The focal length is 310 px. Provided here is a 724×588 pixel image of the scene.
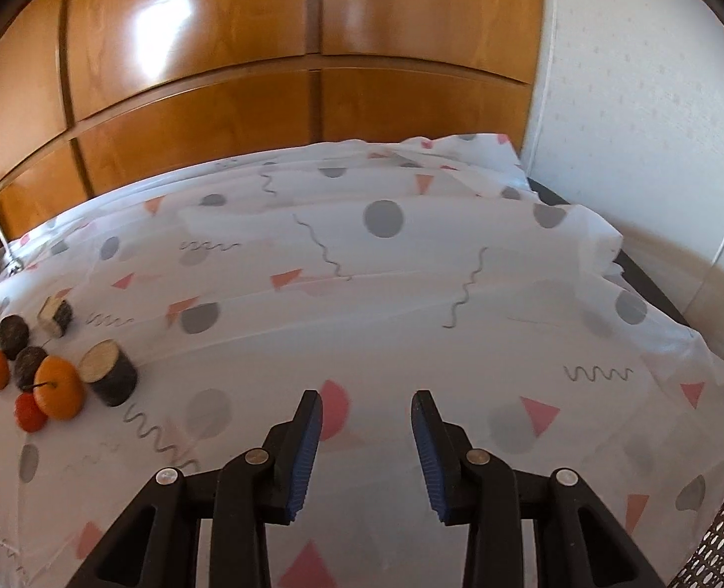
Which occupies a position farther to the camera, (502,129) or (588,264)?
(502,129)

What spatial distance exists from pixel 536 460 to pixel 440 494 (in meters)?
0.095

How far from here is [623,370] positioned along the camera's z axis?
158mm

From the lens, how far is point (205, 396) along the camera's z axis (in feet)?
0.484

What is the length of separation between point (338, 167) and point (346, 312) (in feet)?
0.635

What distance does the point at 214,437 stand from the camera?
131mm

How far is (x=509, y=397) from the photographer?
150 mm

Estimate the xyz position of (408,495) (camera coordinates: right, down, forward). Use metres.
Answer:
(0.021, 0.089, 0.113)

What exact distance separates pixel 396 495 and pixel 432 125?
1.603 feet

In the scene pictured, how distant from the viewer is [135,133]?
1.007ft

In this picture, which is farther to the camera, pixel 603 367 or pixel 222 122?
pixel 222 122

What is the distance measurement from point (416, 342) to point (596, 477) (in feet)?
0.453

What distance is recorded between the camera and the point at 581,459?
116 mm

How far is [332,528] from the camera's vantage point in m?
0.101

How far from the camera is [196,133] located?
0.347 metres

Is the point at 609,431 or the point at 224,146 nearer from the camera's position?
the point at 609,431

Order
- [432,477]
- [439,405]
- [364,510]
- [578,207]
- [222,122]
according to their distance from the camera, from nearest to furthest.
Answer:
[432,477]
[364,510]
[439,405]
[578,207]
[222,122]

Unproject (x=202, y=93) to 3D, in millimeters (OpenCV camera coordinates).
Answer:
(-217, -280, 311)

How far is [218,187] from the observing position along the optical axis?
0.293 meters

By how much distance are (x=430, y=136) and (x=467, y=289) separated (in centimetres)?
34.4

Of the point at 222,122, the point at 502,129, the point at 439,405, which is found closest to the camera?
the point at 439,405

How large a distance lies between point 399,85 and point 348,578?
0.518m

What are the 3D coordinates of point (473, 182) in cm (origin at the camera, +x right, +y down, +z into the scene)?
(13.4, -13.8, 33.8)
